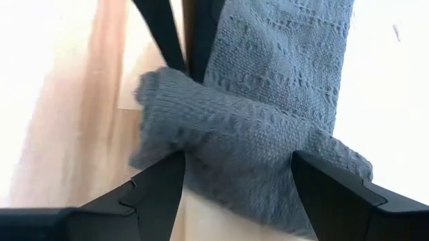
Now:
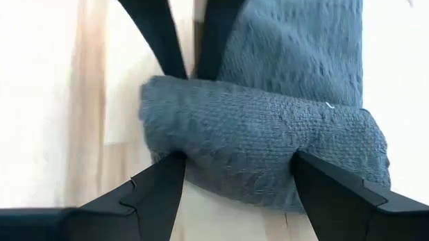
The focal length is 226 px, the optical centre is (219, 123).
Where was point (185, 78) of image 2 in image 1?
moved
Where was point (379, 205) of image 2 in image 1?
on the gripper
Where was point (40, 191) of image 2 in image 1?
[52, 140]
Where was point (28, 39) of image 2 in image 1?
out of view
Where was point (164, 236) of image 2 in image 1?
on the gripper
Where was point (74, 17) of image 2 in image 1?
out of view
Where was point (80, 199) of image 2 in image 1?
[91, 153]
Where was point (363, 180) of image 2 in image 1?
on the gripper
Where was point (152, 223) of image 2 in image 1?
on the gripper
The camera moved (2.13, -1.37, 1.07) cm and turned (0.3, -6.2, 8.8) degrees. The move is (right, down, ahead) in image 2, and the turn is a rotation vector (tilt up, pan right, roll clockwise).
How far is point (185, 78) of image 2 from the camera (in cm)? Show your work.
In image 1: it moved, so can't triangulate
Depth by eye ≈ 11.2 cm
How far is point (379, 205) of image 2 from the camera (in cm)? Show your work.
In image 1: it moves with the camera, so can't triangulate
Depth by eye ≈ 5.8 cm
